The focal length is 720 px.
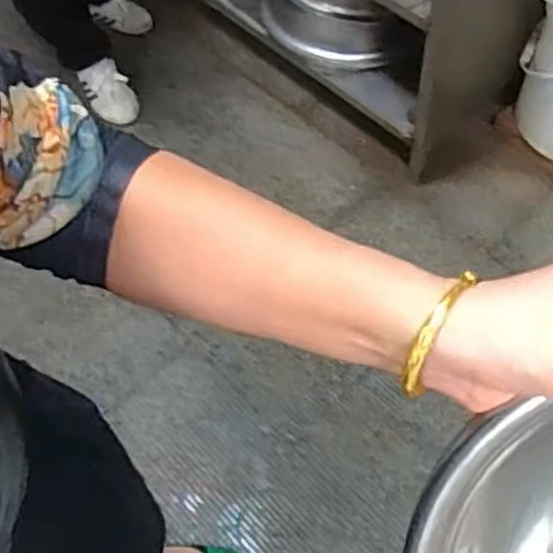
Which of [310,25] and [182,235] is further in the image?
[310,25]

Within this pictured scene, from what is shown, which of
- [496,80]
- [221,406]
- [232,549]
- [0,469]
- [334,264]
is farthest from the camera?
[496,80]

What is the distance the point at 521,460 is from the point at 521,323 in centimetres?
15.7

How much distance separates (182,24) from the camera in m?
1.96

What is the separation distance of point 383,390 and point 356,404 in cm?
6.2

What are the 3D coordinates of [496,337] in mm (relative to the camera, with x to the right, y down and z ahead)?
(85, 23, 279)

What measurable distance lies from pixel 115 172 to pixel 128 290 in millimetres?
61

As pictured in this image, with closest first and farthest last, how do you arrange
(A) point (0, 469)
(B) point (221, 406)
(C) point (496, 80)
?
(A) point (0, 469)
(B) point (221, 406)
(C) point (496, 80)

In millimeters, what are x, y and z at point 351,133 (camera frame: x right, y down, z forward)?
(193, -366, 1820)

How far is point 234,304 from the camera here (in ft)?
1.11

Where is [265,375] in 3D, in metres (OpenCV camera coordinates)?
(-0.019, 0.195, 1.473)

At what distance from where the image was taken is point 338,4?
5.148ft

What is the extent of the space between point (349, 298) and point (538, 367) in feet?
0.27

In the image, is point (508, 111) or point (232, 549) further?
point (508, 111)

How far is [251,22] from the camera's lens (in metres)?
1.79

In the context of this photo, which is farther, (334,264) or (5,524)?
(334,264)

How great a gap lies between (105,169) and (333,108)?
153.4 cm

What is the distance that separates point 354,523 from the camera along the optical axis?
4.339 feet

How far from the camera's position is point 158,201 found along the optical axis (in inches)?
13.76

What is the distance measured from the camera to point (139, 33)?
2029mm

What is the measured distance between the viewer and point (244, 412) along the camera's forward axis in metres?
1.44

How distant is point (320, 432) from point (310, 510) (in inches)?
5.59

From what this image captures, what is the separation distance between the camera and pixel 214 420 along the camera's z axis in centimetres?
143.0
